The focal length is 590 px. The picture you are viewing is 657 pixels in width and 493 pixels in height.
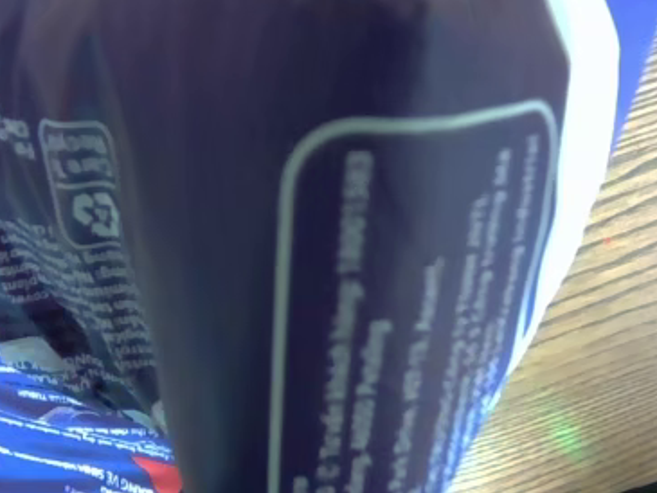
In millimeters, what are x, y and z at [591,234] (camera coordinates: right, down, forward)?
(96, -4, 221)

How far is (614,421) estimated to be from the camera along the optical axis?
0.285 meters

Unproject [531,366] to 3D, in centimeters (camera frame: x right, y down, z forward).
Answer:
(8.4, 5.0, 25.0)

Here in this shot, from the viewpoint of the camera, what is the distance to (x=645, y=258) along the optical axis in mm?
235

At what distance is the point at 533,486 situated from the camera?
297 millimetres

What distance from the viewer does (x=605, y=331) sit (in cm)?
25.1

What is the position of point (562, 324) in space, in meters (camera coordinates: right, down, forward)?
(0.094, 0.031, 0.241)

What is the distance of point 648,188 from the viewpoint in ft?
0.711

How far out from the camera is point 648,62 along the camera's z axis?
19.0 cm

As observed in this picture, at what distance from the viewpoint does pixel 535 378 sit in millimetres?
254

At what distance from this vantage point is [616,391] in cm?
27.3

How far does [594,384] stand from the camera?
0.267 meters

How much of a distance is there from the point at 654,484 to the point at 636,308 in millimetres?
118
